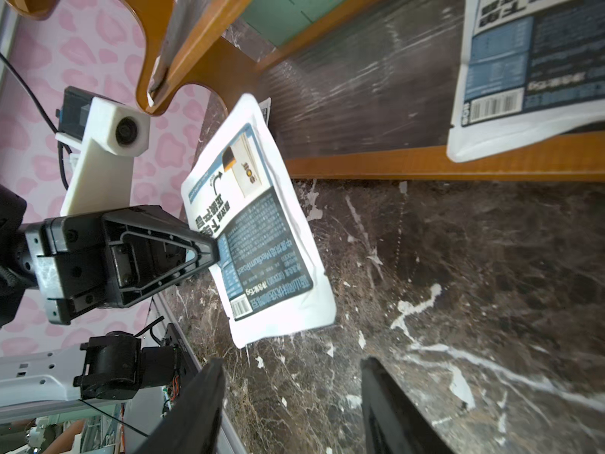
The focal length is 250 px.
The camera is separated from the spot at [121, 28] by 58.8 centimeters.
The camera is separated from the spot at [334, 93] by 29.9 centimeters.
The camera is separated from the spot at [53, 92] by 53.1 centimeters.
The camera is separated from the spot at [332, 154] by 28.1 centimeters.
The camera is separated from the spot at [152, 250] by 18.2 centimeters.
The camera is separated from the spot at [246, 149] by 14.7 centimeters.
